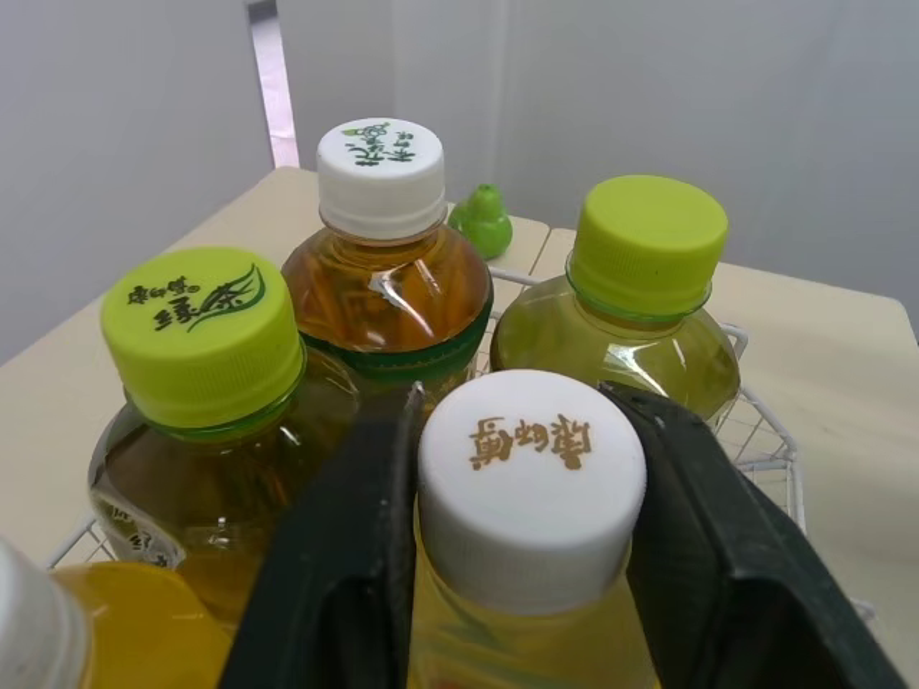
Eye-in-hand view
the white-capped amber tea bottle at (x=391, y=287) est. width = 4.9cm
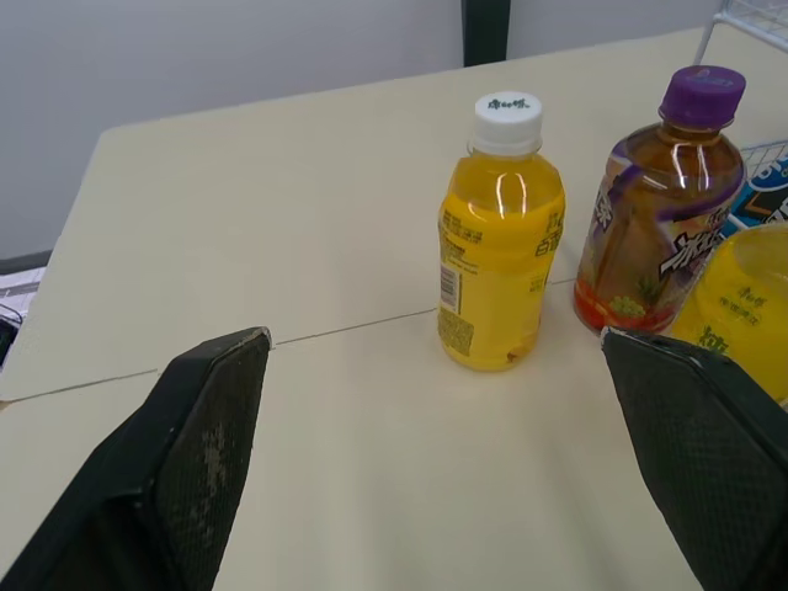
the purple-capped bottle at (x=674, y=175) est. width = 6.1cm
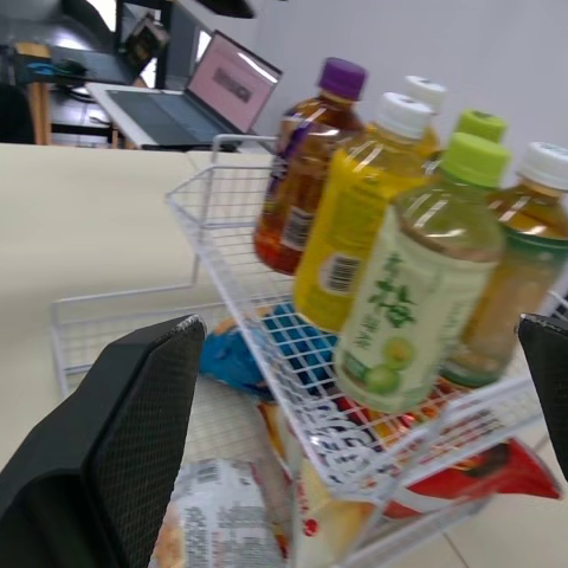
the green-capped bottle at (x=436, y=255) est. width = 5.6cm
